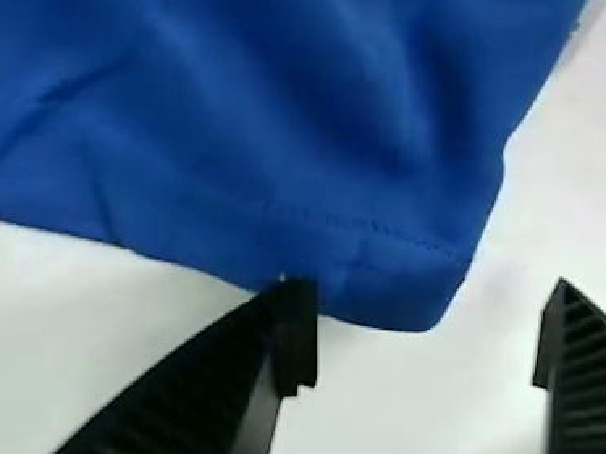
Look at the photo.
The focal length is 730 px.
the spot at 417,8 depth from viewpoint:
0.113 m
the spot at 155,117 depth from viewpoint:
0.117 m
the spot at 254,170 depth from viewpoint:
0.124 m
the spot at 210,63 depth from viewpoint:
0.113 m
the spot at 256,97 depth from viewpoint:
0.118 m
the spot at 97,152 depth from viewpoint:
0.119 m
